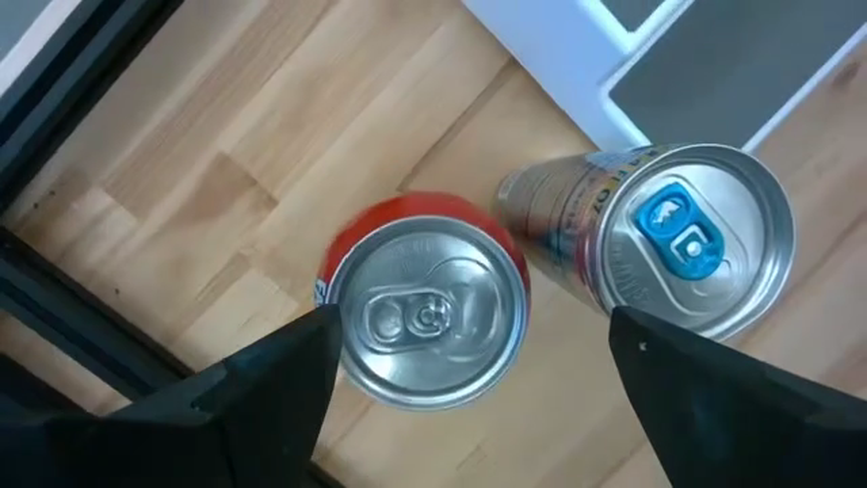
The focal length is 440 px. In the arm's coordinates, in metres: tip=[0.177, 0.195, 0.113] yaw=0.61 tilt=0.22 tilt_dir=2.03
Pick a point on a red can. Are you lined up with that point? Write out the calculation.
Red can: pixel (423, 319)
Going straight down, the gripper lands at: (474, 317)
Error right in the picture ≈ -0.014 m
Error up in the picture ≈ 0.000 m
Picture right, in the arm's axes = (cos(yaw), sin(yaw)) = (cos(0.61), sin(0.61)) = (0.820, 0.573)
Picture up, in the arm's axes = (-sin(yaw), cos(yaw)) = (-0.573, 0.820)
Move = error right * picture right + error up * picture up = -0.014 * (0.820, 0.573) + 0.000 * (-0.573, 0.820) = (-0.011, -0.008) m
Goal = tip + move = (0.177, 0.195) + (-0.011, -0.008) = (0.166, 0.187) m
Length of the move = sqrt((-0.011)^2 + (-0.008)^2) = 0.014 m
Lined up (within 0.02 m)? 0.014 < 0.02, so yes
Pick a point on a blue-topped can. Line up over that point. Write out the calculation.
Blue-topped can: pixel (678, 244)
Going straight down, the gripper lands at: (474, 317)
Error right in the picture ≈ 0.045 m
Error up in the picture ≈ 0.021 m
Picture right, in the arm's axes = (cos(yaw), sin(yaw)) = (cos(0.61), sin(0.61)) = (0.820, 0.573)
Picture up, in the arm's axes = (-sin(yaw), cos(yaw)) = (-0.573, 0.820)
Move = error right * picture right + error up * picture up = 0.045 * (0.820, 0.573) + 0.021 * (-0.573, 0.820) = (0.025, 0.043) m
Goal = tip + move = (0.177, 0.195) + (0.025, 0.043) = (0.202, 0.238) m
Length of the move = sqrt(0.025^2 + 0.043^2) = 0.050 m
Lined up before the move (within 0.02 m)? 0.050 >= 0.02, so no
